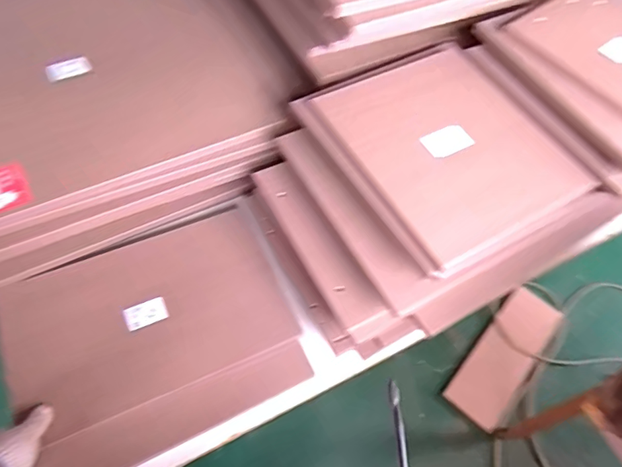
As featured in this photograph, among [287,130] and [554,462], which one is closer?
[287,130]

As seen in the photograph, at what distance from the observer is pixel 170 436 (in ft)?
2.42

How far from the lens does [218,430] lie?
2.395 ft

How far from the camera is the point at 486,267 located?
2.235ft

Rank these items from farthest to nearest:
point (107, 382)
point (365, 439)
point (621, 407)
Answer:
point (365, 439) → point (107, 382) → point (621, 407)

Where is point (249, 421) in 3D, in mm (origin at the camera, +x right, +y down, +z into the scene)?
(-97, 297, 738)

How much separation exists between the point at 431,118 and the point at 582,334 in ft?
4.41

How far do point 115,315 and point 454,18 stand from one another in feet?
2.67

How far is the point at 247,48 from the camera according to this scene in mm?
1250

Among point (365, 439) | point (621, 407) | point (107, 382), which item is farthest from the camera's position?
point (365, 439)

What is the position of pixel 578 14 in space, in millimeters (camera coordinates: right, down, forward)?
(489, -399, 848)

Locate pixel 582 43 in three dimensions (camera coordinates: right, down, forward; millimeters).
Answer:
(473, -332, 812)

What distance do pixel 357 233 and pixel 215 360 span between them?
32.0 cm

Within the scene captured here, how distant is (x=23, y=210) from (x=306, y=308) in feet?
1.56

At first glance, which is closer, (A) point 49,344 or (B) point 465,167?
(B) point 465,167

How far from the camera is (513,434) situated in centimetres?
135.7

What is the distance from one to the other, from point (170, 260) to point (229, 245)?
0.357ft

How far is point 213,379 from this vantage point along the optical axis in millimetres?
750

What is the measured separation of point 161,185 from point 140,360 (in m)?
0.30

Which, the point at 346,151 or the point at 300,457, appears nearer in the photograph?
the point at 346,151

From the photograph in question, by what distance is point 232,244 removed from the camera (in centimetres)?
86.9

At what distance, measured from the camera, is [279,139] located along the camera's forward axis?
79.3cm

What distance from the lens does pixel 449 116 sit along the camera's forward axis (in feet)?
2.47
